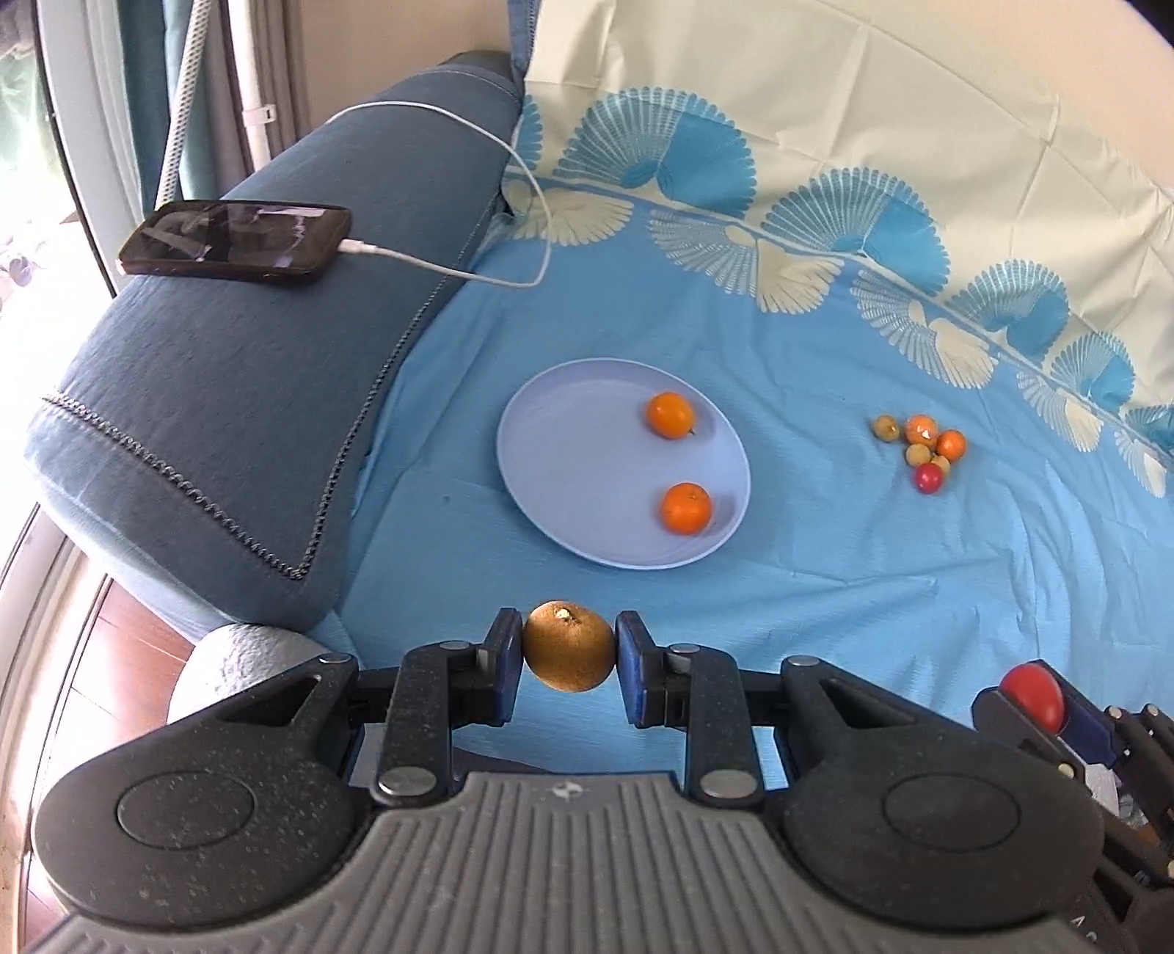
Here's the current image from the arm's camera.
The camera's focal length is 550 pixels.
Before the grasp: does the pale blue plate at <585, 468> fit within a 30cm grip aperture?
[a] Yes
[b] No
a
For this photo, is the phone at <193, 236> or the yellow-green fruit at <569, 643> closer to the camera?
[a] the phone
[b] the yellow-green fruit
b
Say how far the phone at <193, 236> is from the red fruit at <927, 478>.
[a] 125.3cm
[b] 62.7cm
b
